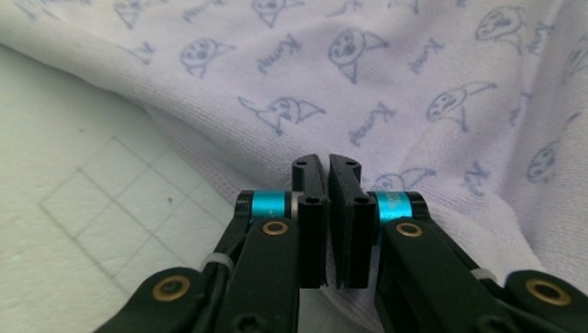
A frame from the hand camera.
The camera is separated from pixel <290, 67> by 15 centimeters.
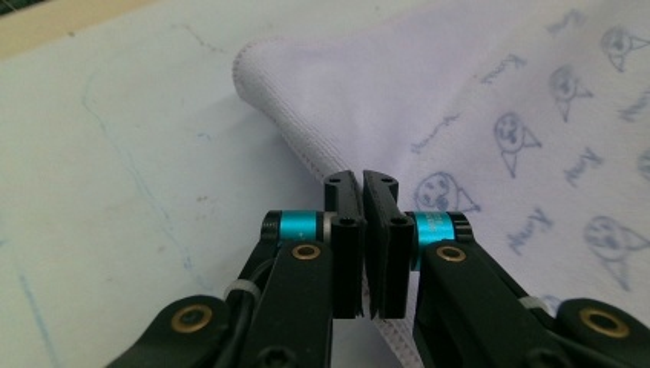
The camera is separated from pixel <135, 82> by 18 centimeters.
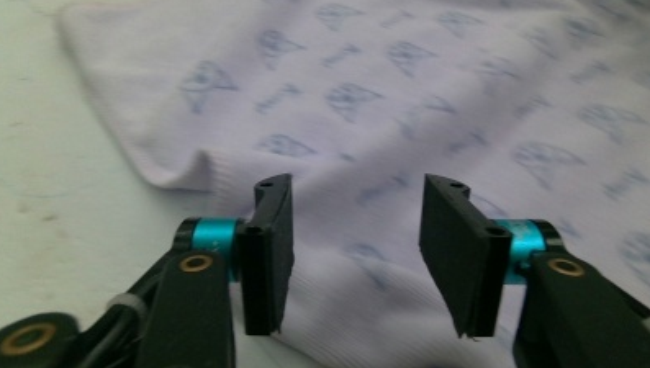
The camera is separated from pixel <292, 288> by 14 centimeters.
